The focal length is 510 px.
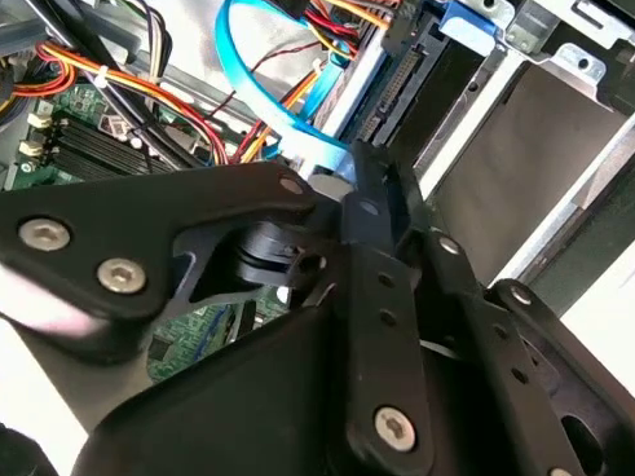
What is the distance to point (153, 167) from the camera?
322 mm

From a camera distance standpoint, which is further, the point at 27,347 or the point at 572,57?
the point at 572,57

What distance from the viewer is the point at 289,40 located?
30.4 cm

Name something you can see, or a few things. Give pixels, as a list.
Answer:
- flat blue cable [230, 58]

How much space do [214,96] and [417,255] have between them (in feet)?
0.802

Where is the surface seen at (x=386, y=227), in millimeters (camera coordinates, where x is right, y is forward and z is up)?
(16, 117, 3)

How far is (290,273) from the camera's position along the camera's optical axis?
11.1cm

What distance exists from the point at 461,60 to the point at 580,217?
0.214ft

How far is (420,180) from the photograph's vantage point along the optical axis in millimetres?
180

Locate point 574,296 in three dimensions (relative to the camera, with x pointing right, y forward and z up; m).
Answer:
(0.090, 0.177, -0.021)

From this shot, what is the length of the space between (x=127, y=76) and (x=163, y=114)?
0.291 ft

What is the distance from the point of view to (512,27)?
0.151 metres

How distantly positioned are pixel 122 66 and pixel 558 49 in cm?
25.6

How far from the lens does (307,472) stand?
6.3 centimetres

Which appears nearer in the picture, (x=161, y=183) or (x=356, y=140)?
(x=161, y=183)

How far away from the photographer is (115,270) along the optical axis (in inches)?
2.86

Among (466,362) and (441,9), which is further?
(441,9)

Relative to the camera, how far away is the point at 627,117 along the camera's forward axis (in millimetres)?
151
